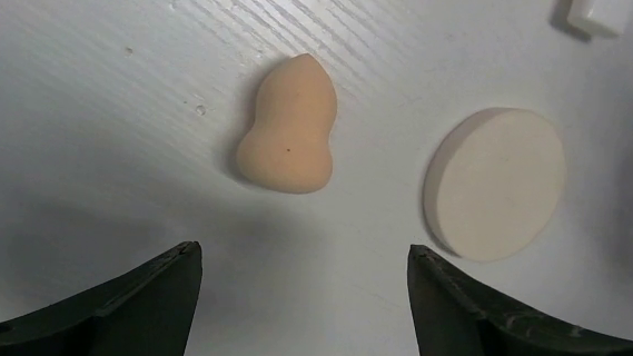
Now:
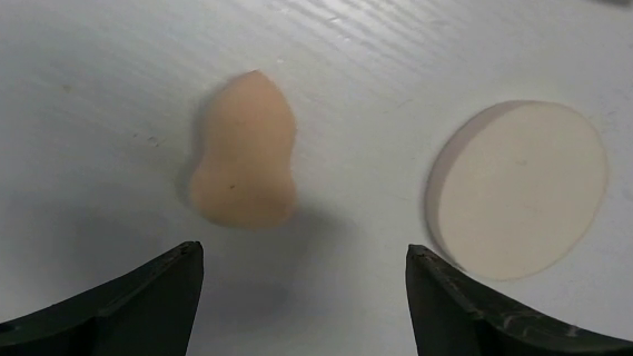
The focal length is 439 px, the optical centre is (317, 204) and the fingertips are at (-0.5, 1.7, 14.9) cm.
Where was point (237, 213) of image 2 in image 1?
[288, 175]
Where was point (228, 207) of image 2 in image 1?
[282, 169]
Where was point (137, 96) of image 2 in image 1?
[193, 65]
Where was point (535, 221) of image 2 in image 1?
[512, 211]
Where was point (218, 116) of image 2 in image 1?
[275, 87]
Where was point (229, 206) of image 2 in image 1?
[283, 168]
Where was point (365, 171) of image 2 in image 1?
[379, 156]
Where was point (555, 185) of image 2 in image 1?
[529, 181]
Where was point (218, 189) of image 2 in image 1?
[274, 152]
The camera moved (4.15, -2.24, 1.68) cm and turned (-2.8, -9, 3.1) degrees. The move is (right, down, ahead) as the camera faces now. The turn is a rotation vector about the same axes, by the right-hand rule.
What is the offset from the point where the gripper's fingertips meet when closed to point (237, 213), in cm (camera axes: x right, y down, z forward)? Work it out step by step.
In image 1: (288, 175)
Lens distortion: small
With the camera's turn undone = (288, 175) rotated by (2.8, 9, -3.1) degrees = (355, 153)
Shift in x = 355 - 237 = 118 px
Pixels from centre = 355 - 317 = 38 px
Depth = (focal length * move right - pixels from centre * move ahead) / shift = (439 * 4.15 - 38 * 1.68) / 118 = (1821.85 - 63.84) / 118 = 1758.01 / 118 = 14.9 cm
Right of the camera = (x - centre x) * depth / focal length = (237 - 317) * 14.9 / 439 = -2.7 cm
Down from the camera = (y - centre y) * depth / focal length = (213 - 204) * 14.9 / 439 = 0.3 cm
From the fingertips = (right, down, depth) - fingertips = (-2.7, 0.3, 14.9) - (-0.5, 1.7, 14.9) = (-2.2, -1.4, 0.0) cm
Between the fingers? maybe
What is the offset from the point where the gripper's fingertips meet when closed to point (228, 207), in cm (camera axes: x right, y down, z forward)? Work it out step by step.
In image 1: (282, 169)
Lens distortion: small
With the camera's turn undone = (282, 169) rotated by (2.8, 9, -3.1) degrees = (349, 147)
Shift in x = 349 - 228 = 121 px
Pixels from centre = 349 - 317 = 32 px
Depth = (focal length * move right - pixels from centre * move ahead) / shift = (439 * 4.15 - 32 * 1.68) / 121 = (1821.85 - 53.76) / 121 = 1768.09 / 121 = 14.6 cm
Right of the camera = (x - centre x) * depth / focal length = (228 - 317) * 14.6 / 439 = -3.0 cm
Down from the camera = (y - centre y) * depth / focal length = (207 - 204) * 14.6 / 439 = 0.1 cm
From the fingertips = (right, down, depth) - fingertips = (-3.0, 0.1, 14.6) - (-0.5, 1.7, 14.9) = (-2.5, -1.6, -0.3) cm
Between the fingers? maybe
